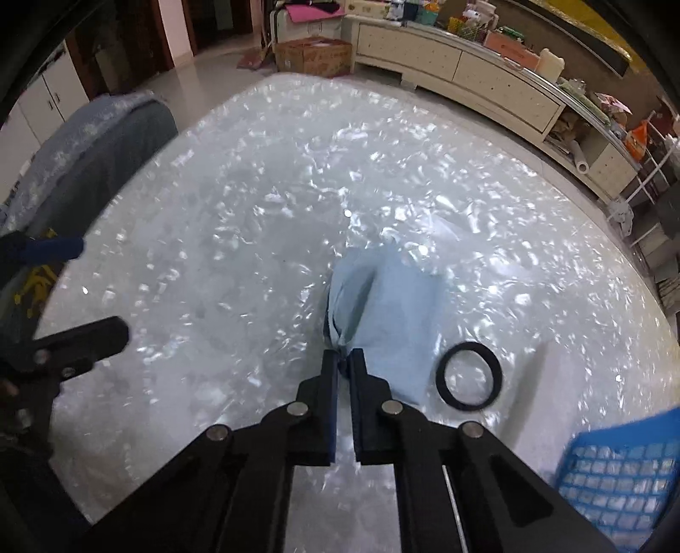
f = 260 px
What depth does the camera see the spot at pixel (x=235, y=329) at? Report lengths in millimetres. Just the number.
138

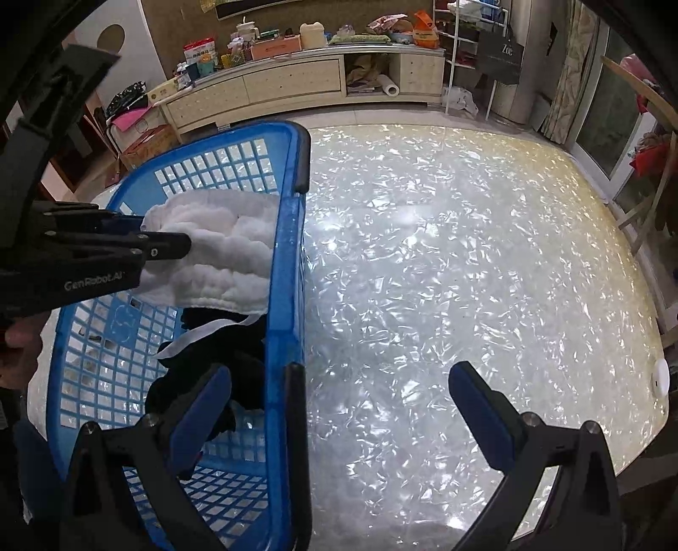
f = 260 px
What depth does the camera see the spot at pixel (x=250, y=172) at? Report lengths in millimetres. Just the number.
190

